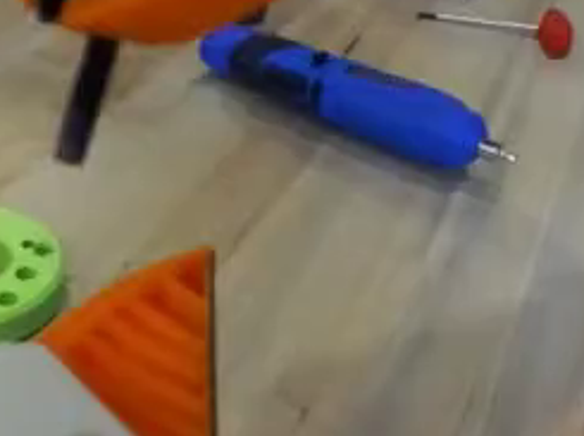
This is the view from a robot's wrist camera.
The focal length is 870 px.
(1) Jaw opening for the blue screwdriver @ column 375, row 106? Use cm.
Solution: 4.2 cm
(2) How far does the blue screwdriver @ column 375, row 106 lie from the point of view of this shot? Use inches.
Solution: 21.1 in
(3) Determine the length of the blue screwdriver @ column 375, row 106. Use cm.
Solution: 22.0 cm
